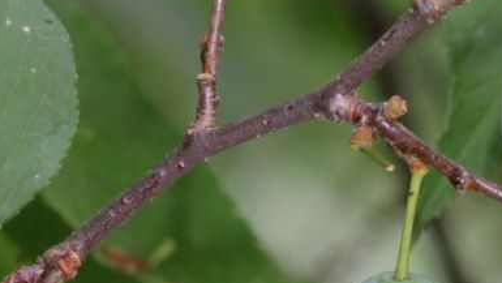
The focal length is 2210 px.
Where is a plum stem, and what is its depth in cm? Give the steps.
Position in the image: (410, 218)
Edges: (399, 279), (417, 161)
Size in the image = sqrt((417 - 399)**2 + (279 - 161)**2) = 119 px
True size ~ 1.7 cm
Depth = focal length * true size / size in the image = 2210 * 1.7 / 119 = 31.6 cm
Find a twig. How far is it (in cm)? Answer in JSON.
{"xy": [350, 81], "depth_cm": 30.4}
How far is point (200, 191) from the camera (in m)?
0.43
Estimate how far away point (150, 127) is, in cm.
42.9
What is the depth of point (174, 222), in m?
0.43
